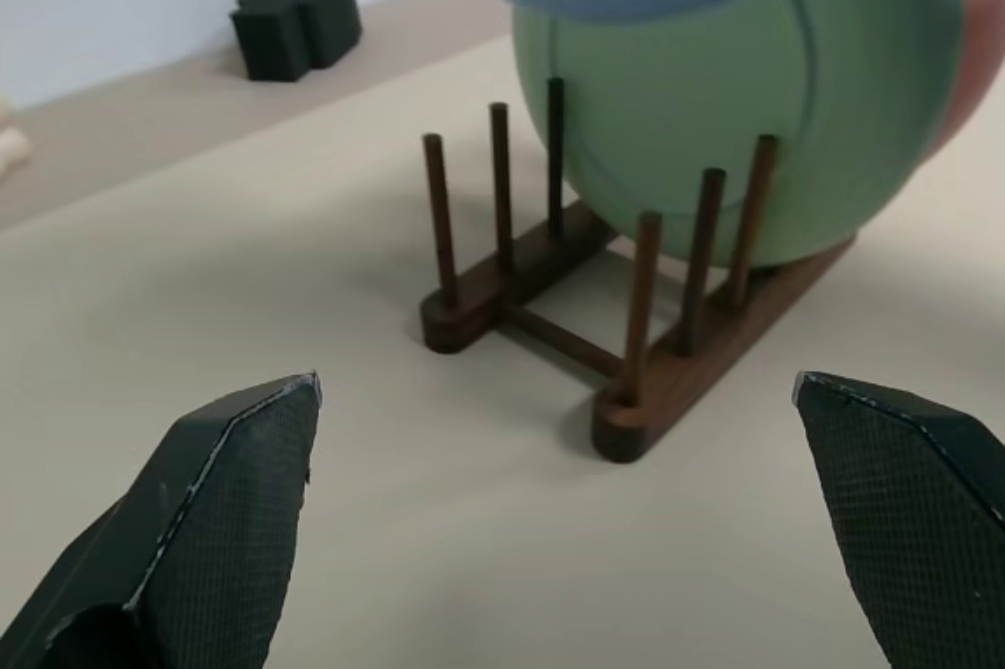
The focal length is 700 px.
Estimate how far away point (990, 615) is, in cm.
6.3
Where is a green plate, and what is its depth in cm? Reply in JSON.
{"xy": [834, 58], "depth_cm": 22.5}
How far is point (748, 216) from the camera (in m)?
0.26
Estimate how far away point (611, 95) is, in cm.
28.9
